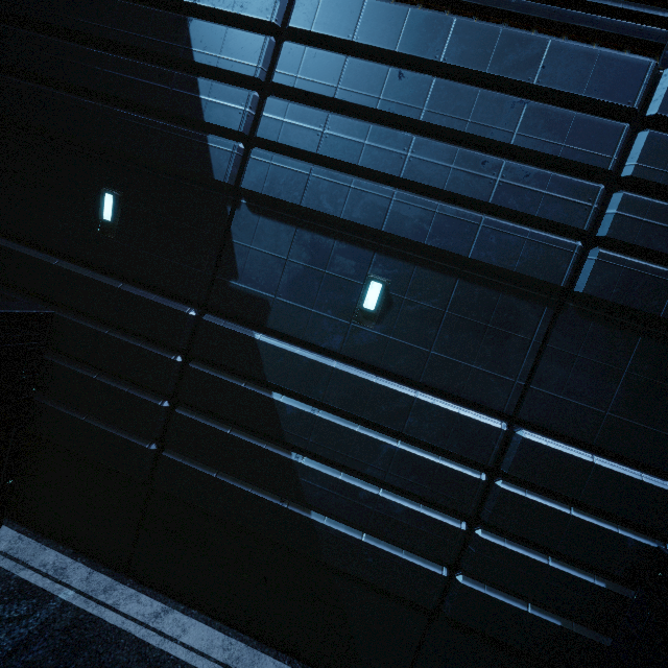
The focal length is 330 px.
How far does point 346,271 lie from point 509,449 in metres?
4.16

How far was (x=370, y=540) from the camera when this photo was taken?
6.08 m

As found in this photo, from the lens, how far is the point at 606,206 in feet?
17.4

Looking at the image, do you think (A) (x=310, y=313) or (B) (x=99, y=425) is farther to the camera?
(B) (x=99, y=425)

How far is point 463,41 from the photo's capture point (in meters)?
5.36

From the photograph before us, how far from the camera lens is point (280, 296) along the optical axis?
20.5 feet

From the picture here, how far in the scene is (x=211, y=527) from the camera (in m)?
6.74

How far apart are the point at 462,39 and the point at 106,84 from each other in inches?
253

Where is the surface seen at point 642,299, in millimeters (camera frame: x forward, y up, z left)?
(5184, 543, -4787)

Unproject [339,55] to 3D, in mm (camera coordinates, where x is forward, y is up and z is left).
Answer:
(5652, 4707, -97)

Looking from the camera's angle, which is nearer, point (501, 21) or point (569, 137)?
point (569, 137)

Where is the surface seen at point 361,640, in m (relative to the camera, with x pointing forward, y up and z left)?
(6.40, -5.87, -0.53)

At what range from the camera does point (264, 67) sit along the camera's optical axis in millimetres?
5891

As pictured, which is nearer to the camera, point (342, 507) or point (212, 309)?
point (342, 507)

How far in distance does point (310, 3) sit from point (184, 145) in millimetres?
3223

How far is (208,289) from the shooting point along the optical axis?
257 inches

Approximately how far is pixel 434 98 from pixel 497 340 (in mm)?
4143

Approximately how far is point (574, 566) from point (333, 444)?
4.53 meters

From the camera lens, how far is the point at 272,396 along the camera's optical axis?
620cm

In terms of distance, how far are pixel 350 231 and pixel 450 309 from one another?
7.38 ft

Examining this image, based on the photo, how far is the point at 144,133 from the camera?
6.25 m
